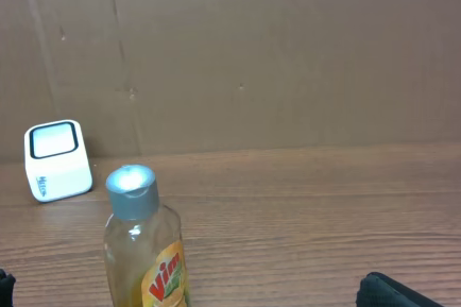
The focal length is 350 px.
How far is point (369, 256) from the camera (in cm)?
35.6
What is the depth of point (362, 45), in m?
0.53
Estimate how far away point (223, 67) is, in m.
0.57
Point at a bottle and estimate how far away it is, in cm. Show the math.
Pixel: (144, 257)
Endpoints: (106, 267), (183, 256)
Size in the image = √((183 - 106)² + (267 - 256)²) = 78 px
Actual size ≈ 5.3 cm
Distance = focal length × actual size / size in the image = 350 × 5.3 / 78 = 23.8 cm
